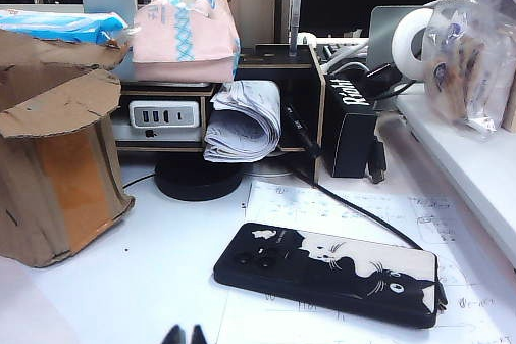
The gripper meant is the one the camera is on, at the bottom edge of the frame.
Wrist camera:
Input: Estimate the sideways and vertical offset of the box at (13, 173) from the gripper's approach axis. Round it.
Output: Left by 6 inches and down by 5 inches.
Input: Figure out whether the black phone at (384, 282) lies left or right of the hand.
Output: Right.
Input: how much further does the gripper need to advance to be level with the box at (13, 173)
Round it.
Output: 9 inches.
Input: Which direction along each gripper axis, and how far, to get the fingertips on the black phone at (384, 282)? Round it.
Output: Right by 5 inches, down by 7 inches and forward by 7 inches.
